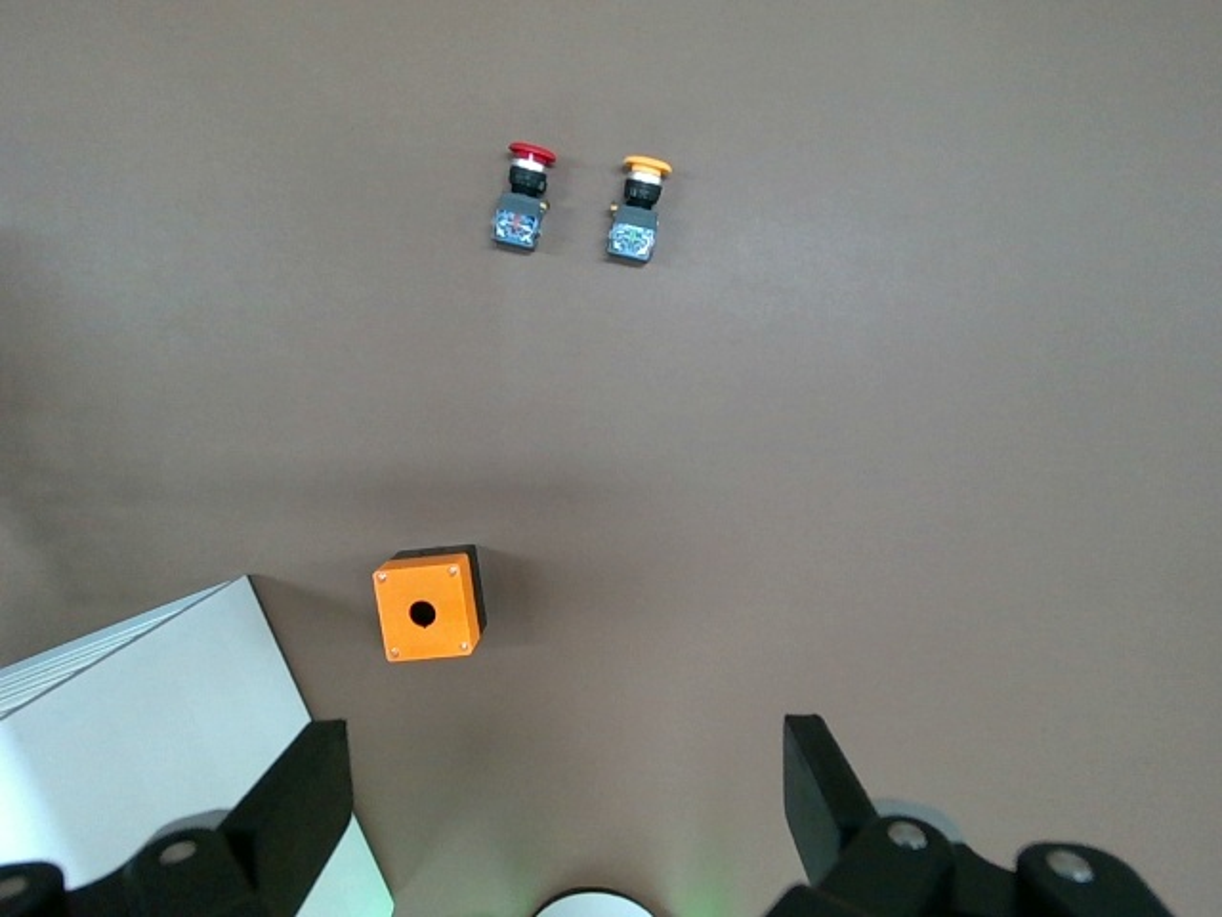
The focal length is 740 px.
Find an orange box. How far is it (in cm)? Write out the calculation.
Location: (426, 591)
Endpoints: (378, 610), (483, 597)
Size in the image = √((483 − 378)² + (610 − 597)²) = 106 px
Real size ≈ 8.6 cm
Depth = focal length × real size / size in the image = 740 × 8.6 / 106 = 60.0 cm
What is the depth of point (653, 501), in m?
0.644
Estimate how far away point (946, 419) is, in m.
0.626
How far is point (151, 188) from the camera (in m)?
0.613
